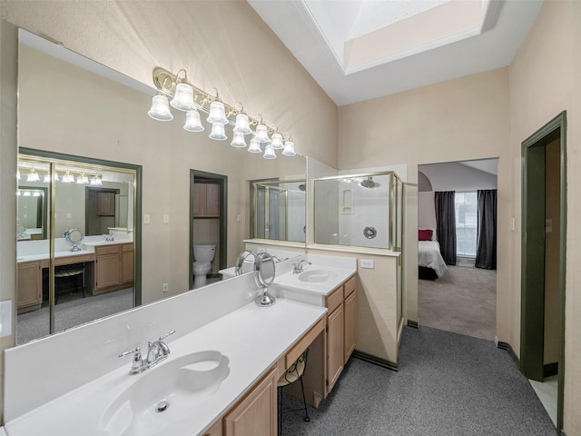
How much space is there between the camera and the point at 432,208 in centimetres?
636

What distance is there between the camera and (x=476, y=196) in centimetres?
604

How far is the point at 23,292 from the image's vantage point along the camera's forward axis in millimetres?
829

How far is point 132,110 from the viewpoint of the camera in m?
1.12

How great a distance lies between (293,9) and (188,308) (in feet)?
7.58

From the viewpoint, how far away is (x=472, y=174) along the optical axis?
6.02 metres

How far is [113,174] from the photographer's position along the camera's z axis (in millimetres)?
1087

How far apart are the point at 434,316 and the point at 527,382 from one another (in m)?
1.25

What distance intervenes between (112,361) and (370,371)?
2.05m

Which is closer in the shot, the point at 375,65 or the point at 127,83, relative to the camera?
the point at 127,83

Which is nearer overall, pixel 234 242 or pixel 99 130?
pixel 99 130

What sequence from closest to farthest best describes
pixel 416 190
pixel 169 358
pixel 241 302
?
pixel 169 358 < pixel 241 302 < pixel 416 190

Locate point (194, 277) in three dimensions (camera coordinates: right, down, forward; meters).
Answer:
(-0.58, 0.36, 1.40)

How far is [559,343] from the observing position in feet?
4.84

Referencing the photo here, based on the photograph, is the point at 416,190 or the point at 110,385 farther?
the point at 416,190

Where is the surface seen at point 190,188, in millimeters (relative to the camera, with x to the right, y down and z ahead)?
(-603, -177, 1382)

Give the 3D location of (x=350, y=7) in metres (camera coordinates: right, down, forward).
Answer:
(0.62, -2.17, 2.38)

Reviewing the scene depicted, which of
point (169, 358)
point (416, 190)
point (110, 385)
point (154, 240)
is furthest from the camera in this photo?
point (416, 190)

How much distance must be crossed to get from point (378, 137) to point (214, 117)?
2.49 meters

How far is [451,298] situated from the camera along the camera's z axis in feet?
12.6

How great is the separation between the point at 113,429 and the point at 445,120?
3713 millimetres

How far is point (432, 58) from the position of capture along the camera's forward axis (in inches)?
94.0

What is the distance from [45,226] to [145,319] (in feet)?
1.83
